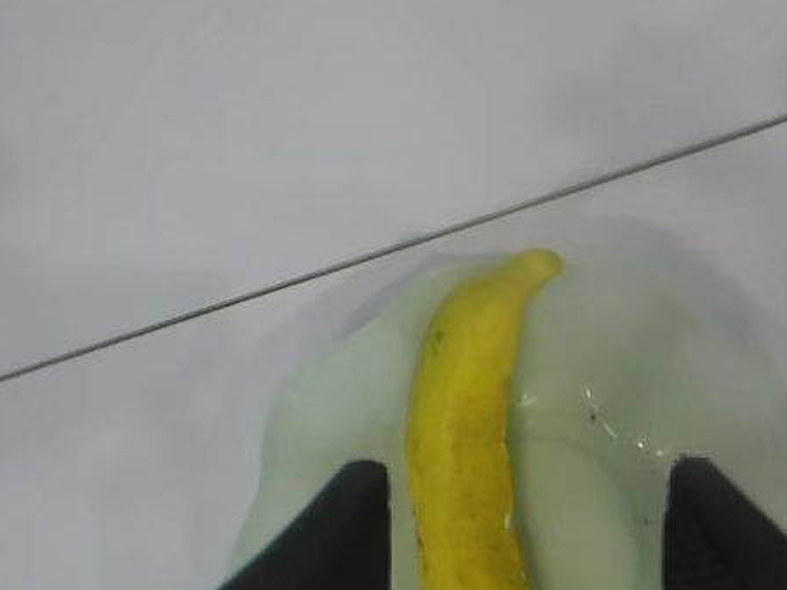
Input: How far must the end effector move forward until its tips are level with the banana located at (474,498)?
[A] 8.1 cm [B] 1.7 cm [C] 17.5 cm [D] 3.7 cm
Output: [C] 17.5 cm
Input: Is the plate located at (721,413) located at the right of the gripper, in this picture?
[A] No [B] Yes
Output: [B] Yes
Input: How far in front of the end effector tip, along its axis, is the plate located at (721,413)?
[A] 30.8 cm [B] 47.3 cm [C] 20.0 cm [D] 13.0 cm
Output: [C] 20.0 cm
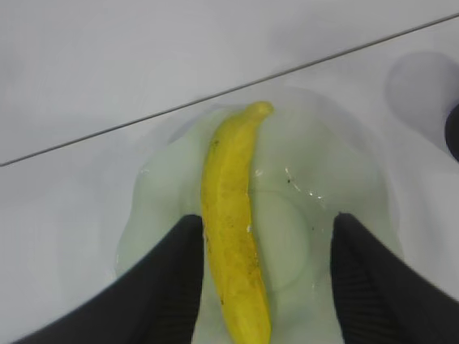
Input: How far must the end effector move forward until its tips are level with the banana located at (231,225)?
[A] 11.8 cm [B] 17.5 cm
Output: [B] 17.5 cm
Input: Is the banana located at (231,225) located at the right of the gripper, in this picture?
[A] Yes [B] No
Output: [B] No
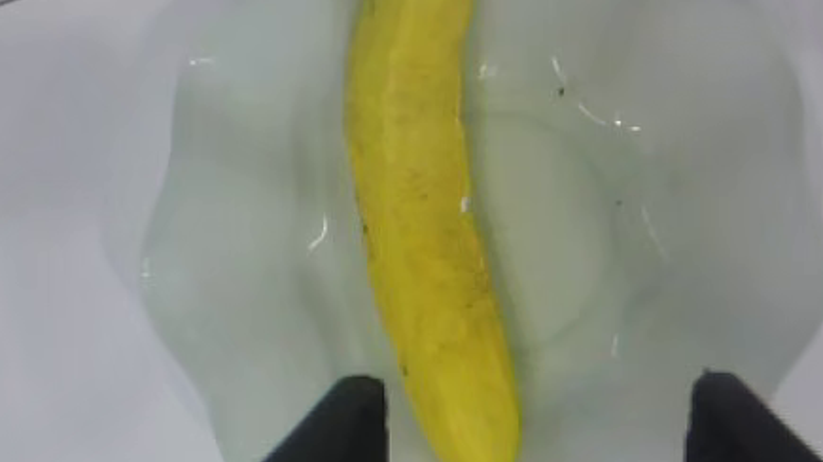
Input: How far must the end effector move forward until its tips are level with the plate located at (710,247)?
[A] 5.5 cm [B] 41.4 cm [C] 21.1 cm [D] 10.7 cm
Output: [C] 21.1 cm
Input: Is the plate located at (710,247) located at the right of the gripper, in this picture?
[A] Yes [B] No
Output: [A] Yes
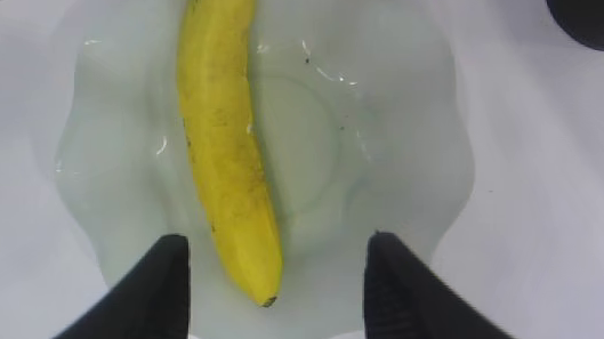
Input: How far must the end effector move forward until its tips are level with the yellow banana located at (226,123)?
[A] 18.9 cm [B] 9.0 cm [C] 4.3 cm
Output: [A] 18.9 cm
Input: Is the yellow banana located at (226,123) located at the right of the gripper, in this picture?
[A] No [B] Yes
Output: [A] No
